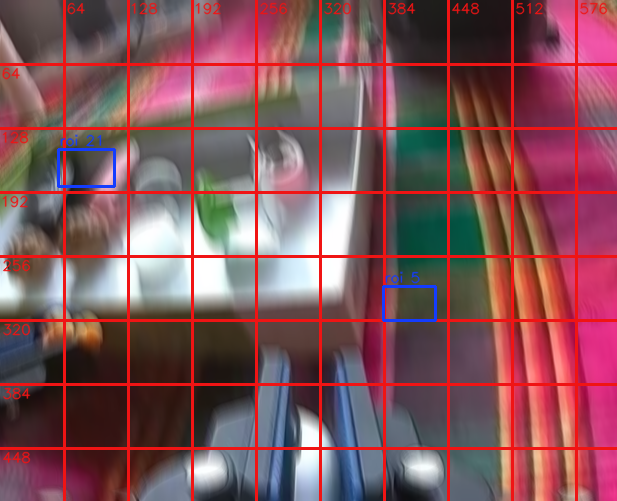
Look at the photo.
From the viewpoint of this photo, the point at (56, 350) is 14.8 cm away.
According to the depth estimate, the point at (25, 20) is 63.0 cm from the camera.
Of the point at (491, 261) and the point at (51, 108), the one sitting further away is the point at (51, 108).
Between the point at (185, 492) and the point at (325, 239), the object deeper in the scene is the point at (325, 239).
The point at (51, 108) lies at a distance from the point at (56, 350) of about 42.4 cm.
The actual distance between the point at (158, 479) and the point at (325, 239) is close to 15.6 cm.
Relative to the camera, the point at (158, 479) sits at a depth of 7.6 cm.
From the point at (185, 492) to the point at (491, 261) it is 15.4 cm.
